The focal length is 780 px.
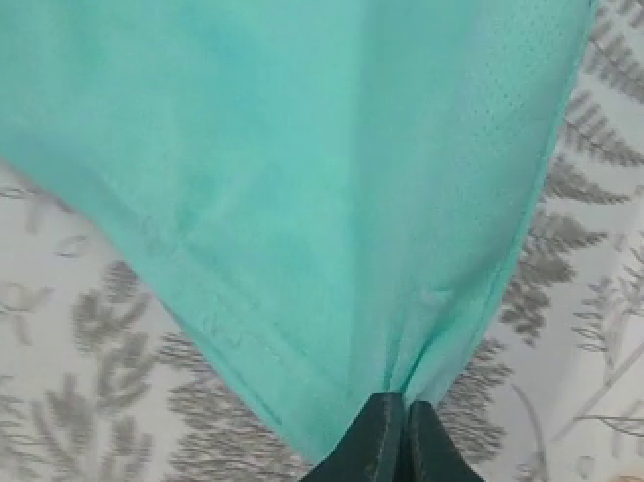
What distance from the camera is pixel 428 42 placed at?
0.22 meters

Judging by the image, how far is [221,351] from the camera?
0.23 m

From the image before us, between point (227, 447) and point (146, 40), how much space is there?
123 mm

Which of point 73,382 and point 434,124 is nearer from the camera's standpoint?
point 434,124

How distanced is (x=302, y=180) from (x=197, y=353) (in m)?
0.06

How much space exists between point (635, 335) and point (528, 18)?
0.10m

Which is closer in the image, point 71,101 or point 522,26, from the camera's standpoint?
point 522,26

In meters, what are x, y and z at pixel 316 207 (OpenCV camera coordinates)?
(-0.001, -0.009, 0.230)

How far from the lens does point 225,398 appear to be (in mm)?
238

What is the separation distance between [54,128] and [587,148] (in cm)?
15.5

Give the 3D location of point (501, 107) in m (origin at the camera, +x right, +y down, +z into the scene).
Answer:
(0.045, -0.033, 0.195)

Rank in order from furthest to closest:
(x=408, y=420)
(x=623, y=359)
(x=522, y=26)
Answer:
(x=623, y=359), (x=522, y=26), (x=408, y=420)

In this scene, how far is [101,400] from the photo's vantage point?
0.24m

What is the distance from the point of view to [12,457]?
0.24m

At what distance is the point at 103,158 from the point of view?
0.23 meters

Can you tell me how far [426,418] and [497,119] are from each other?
0.10 m

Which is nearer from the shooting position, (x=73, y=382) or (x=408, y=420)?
(x=408, y=420)

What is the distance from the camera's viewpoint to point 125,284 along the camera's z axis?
239mm

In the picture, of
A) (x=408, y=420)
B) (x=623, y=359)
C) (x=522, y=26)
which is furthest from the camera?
(x=623, y=359)

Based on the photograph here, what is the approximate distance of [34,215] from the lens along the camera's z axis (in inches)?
9.43

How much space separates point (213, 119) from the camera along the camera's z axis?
233 millimetres

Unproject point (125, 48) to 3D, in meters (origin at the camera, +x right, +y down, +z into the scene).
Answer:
(-0.055, -0.054, 0.234)

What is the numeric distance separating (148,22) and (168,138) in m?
0.03
